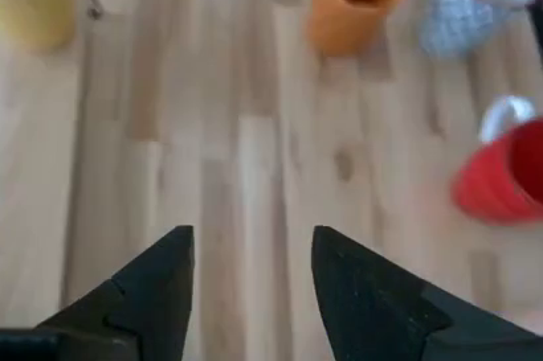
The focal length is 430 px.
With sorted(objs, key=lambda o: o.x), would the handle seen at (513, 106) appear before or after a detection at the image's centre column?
after
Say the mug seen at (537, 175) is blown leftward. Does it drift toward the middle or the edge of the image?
the middle
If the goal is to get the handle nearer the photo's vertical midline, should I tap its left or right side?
right
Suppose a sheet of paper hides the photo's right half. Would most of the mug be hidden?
yes
